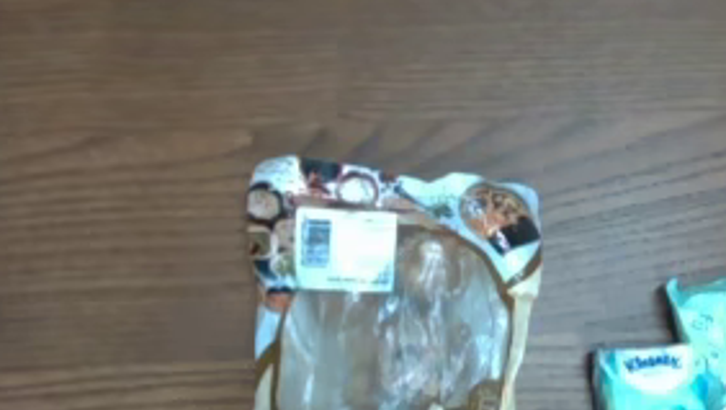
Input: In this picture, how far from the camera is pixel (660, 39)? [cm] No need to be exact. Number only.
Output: 46
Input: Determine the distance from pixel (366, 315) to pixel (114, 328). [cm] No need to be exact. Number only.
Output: 13
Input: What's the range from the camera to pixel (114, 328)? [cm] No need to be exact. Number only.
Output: 45
